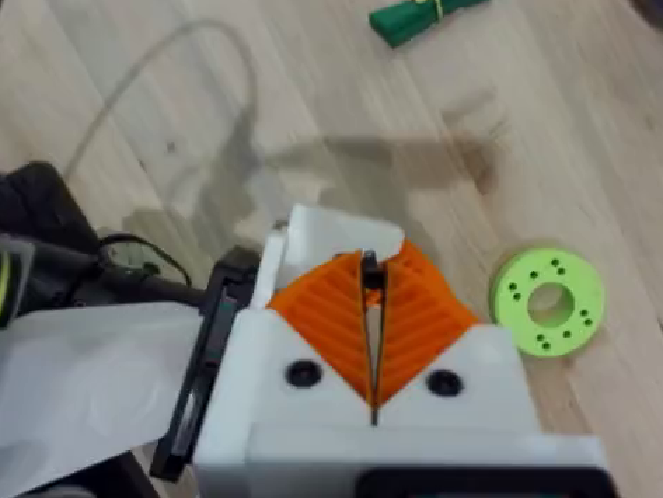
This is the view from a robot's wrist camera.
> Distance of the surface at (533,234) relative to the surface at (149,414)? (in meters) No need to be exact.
About 0.32 m
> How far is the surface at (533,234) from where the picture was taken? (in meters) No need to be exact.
About 0.41 m
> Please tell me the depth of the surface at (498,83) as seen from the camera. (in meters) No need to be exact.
About 0.39 m
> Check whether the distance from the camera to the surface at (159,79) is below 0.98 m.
Yes
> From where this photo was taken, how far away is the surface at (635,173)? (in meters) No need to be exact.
About 0.40 m
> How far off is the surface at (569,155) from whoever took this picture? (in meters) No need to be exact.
About 0.40 m
